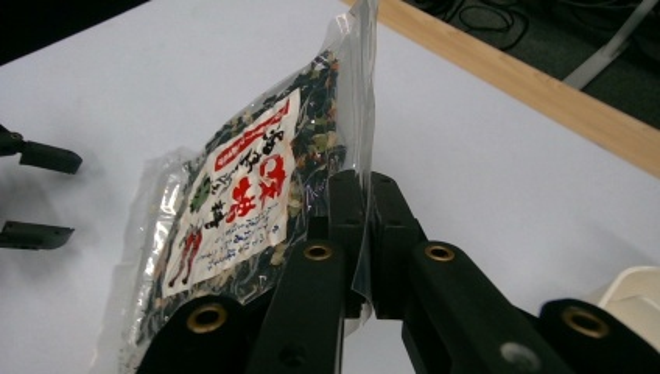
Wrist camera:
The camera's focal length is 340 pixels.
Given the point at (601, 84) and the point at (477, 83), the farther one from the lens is the point at (601, 84).
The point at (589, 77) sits 1.236 metres from the camera.
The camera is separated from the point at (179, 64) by 0.390 metres.
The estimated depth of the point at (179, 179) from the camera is 0.309 metres.
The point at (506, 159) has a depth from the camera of 0.313 metres.
